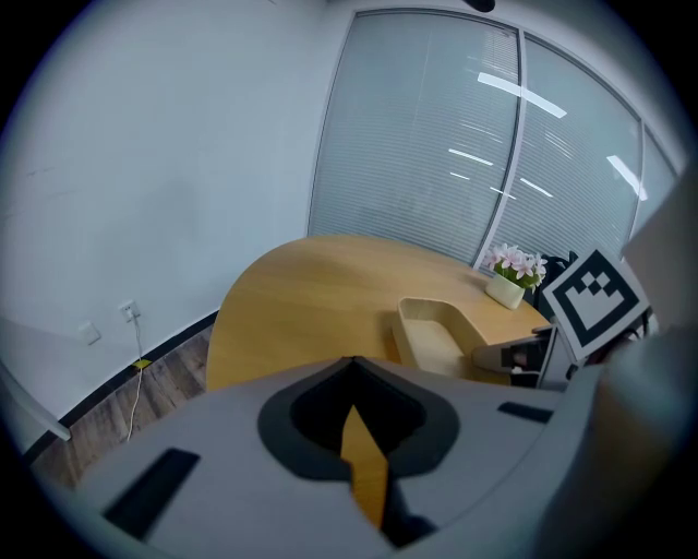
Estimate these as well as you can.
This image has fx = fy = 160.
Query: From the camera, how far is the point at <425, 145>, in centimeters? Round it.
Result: 63 centimeters
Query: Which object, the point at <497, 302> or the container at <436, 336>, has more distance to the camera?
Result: the point at <497, 302>
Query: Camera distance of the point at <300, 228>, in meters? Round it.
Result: 1.06 meters
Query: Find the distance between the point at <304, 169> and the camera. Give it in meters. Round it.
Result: 0.88 meters
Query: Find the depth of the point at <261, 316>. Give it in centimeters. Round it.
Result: 20 centimeters
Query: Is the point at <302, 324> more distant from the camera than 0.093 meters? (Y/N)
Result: Y
